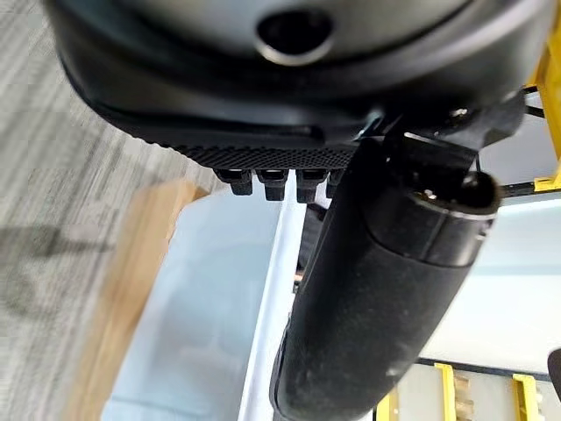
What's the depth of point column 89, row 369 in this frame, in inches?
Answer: 19.5
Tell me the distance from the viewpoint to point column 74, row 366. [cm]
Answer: 53.2
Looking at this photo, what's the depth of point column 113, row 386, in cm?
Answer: 42.1
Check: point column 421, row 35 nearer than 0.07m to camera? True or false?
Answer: true
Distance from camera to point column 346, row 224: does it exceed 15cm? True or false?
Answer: false
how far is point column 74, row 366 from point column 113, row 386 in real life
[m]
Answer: 0.192
